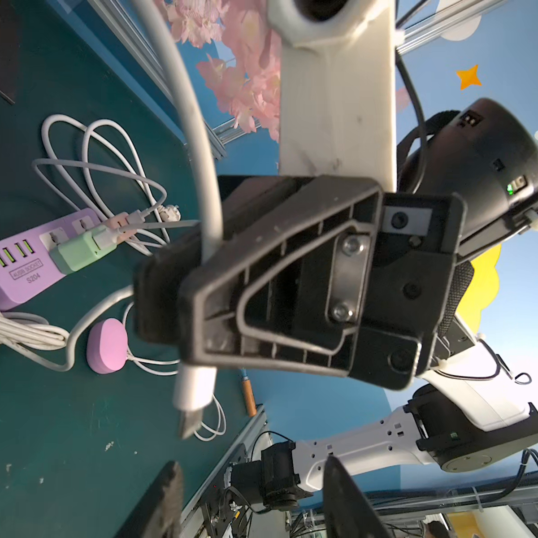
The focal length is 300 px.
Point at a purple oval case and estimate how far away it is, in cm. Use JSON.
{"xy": [107, 345], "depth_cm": 33.1}
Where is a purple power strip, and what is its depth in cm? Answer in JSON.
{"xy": [23, 274], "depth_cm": 25.5}
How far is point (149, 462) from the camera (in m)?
0.376
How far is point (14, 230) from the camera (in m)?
0.289
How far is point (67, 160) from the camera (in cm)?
37.0
